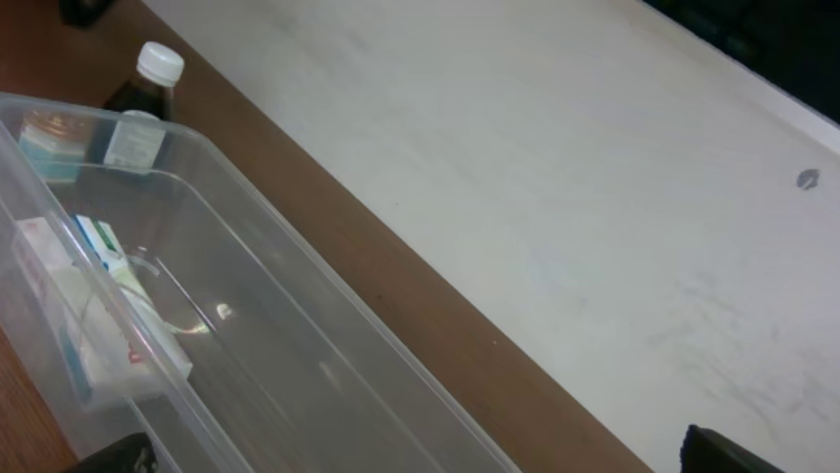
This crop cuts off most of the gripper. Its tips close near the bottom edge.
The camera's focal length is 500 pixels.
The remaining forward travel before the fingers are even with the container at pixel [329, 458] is 16.8 cm.
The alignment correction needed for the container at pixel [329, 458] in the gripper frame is 4.7 cm to the left and 16.4 cm down.
